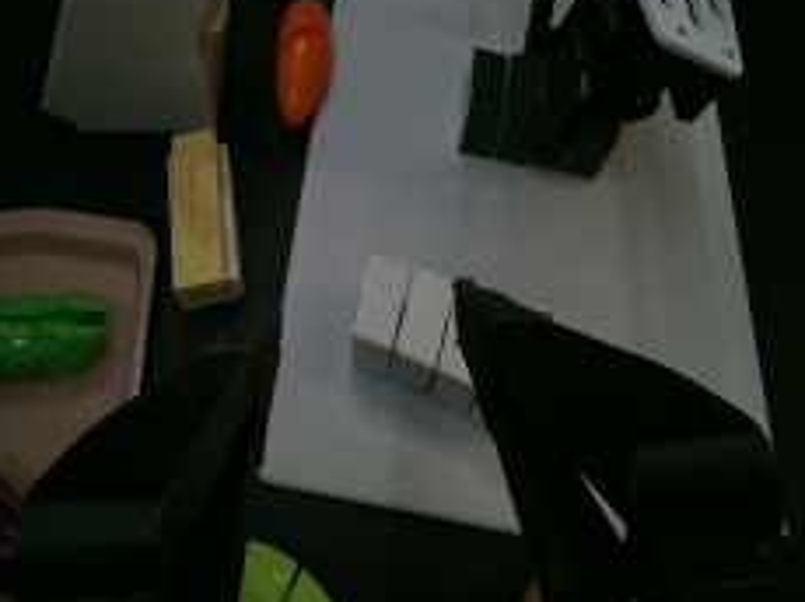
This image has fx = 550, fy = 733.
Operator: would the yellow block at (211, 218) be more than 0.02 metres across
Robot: Yes.
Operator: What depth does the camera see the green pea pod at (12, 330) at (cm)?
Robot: 27.7 centimetres.
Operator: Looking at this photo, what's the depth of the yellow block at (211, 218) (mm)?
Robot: 299 millimetres.
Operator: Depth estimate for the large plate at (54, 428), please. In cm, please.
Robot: 28.4 centimetres.
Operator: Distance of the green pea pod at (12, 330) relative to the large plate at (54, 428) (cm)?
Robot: 4.4 centimetres.
